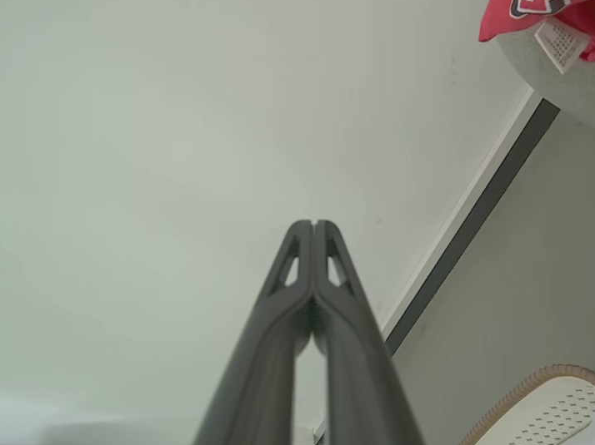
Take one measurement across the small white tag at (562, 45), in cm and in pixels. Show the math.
Real span ~ 2.6 cm
Edges: (539, 25), (577, 58)
Apparent span = sqrt((577 - 539)**2 + (58 - 25)**2) = 50 px
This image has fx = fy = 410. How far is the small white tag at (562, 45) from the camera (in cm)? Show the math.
Distance from the camera = focal length * real span / apparent span = 410 * 2.6 / 50 = 21.3 cm
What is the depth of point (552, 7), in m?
0.183
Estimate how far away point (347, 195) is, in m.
0.705
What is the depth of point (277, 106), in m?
0.617
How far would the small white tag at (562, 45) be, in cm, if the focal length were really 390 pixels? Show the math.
Distance from the camera = focal length * real span / apparent span = 390 * 2.6 / 50 = 20.3 cm
